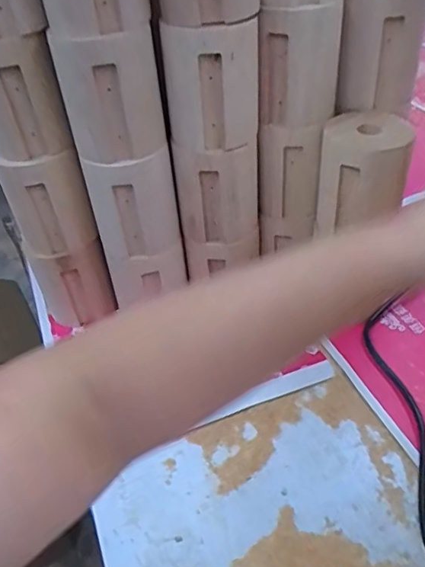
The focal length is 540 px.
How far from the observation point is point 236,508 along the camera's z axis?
0.423 meters

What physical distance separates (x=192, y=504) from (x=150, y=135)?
31.1 centimetres

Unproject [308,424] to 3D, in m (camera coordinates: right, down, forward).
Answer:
(0.087, 0.127, 0.476)

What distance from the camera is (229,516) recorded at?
419 millimetres

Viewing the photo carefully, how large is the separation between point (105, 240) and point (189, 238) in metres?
0.081

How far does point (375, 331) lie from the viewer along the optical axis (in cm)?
55.5

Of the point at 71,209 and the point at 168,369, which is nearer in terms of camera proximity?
the point at 168,369

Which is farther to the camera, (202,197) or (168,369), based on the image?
(202,197)

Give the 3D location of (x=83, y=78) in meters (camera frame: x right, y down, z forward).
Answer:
(-0.098, -0.156, 0.411)

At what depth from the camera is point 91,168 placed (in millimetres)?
458

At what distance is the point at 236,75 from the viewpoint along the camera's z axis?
44.7cm

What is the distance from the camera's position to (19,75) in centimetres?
43.4

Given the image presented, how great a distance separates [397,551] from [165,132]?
1.263ft

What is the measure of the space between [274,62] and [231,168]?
97 millimetres

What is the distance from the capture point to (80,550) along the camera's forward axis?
1.086 meters

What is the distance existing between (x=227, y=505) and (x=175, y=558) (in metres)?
0.056

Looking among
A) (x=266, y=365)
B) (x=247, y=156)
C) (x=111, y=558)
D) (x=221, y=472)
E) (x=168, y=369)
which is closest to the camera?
(x=168, y=369)

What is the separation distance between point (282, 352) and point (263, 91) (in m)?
0.277

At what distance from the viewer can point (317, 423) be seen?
18.77 inches

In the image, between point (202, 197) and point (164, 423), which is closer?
point (164, 423)

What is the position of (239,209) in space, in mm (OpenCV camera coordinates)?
(27, -72, 527)

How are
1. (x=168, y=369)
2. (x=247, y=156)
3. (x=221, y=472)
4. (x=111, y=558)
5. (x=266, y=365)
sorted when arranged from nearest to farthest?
(x=168, y=369) → (x=266, y=365) → (x=111, y=558) → (x=221, y=472) → (x=247, y=156)

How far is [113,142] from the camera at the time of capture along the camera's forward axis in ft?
1.453
